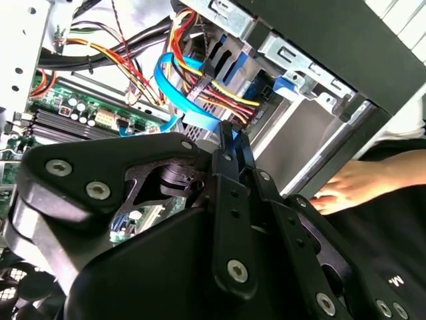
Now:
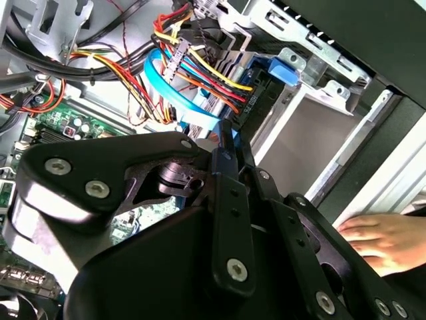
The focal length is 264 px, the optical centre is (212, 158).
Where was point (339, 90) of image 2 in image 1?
[328, 99]
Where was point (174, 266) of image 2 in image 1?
on the gripper
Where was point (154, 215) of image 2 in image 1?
hidden
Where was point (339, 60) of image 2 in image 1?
[332, 82]
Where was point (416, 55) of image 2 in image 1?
[392, 77]
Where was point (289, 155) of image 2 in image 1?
hidden
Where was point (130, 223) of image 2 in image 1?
hidden
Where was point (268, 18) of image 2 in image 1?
[279, 53]
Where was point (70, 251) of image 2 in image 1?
on the gripper
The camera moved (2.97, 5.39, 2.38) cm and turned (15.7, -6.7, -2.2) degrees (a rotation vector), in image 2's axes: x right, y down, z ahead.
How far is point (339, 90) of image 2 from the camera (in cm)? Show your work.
Match in image 1: (328, 99)
Lens distortion: small
With the camera's turn undone = (328, 99) rotated by (-15.7, 6.7, 2.2) degrees = (365, 176)
Shift in y = 176 − 90 = 86 px
Pixels from centre = 176 − 158 = 18 px
Depth = (focal length × move down − pixels from centre × move ahead) ÷ shift = (264 × 5.39 − 18 × 2.38) ÷ 86 = (1422.96 − 42.84) ÷ 86 = 1380.12 ÷ 86 = 16.0 cm
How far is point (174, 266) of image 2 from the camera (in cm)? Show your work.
Match in image 1: it moves with the camera, so can't triangulate
Estimated depth ≈ 6.6 cm
